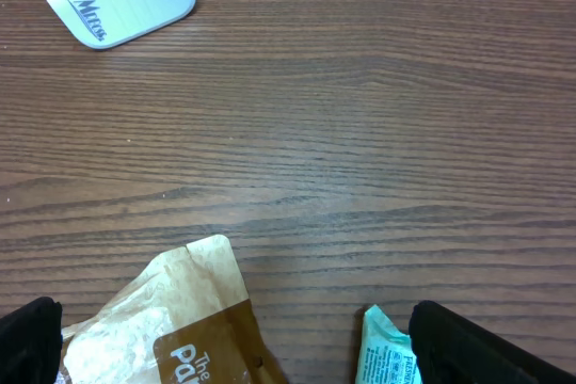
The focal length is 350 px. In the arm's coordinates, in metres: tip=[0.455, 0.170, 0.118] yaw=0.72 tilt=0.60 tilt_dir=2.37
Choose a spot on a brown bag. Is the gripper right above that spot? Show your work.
Brown bag: pixel (184, 319)
Spot straight below the gripper: (255, 280)
Offset right in the image ≈ -0.040 m
Offset up in the image ≈ -0.021 m
Image right, in the arm's axes = (cos(yaw), sin(yaw)) = (cos(0.72), sin(0.72)) = (0.752, 0.659)
Image up, in the arm's axes = (-sin(yaw), cos(yaw)) = (-0.659, 0.752)
Move = offset right · image right + offset up · image up = -0.040 · (0.752, 0.659) + (-0.021) · (-0.659, 0.752) = (-0.016, -0.042) m
Target = tip + move = (0.455, 0.170) + (-0.016, -0.042) = (0.439, 0.128) m
Distance to move = √((-0.016)² + (-0.042)²) = 0.045 m
Lined up (within 0.02 m)? 0.045 ≥ 0.02, so no
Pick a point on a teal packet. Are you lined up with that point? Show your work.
Teal packet: pixel (383, 352)
Spot straight below the gripper: (255, 280)
Offset right in the image ≈ 0.067 m
Offset up in the image ≈ -0.034 m
Image right, in the arm's axes = (cos(yaw), sin(yaw)) = (cos(0.72), sin(0.72)) = (0.752, 0.659)
Image up, in the arm's axes = (-sin(yaw), cos(yaw)) = (-0.659, 0.752)
Move = offset right · image right + offset up · image up = 0.067 · (0.752, 0.659) + (-0.034) · (-0.659, 0.752) = (0.073, 0.019) m
Target = tip + move = (0.455, 0.170) + (0.073, 0.019) = (0.528, 0.189) m
Distance to move = √(0.073² + 0.019²) = 0.075 m
Lined up (within 0.02 m)? 0.075 ≥ 0.02, so no
